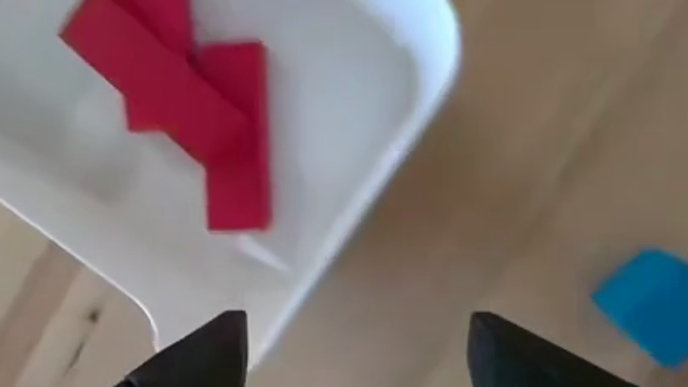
### If detections are sorted by top-left-origin y in ascending order, which comes first, the blue block at (x=654, y=297) or the red block at (x=153, y=77)?
The red block

### Could a small rightward step, from the camera's view, help line the gripper up with the blue block at (x=654, y=297)?
Yes

### From the camera's view, which side of the blue block at (x=654, y=297) should you push, left or right, to slide it away from the red block at (x=153, y=77)?
Left

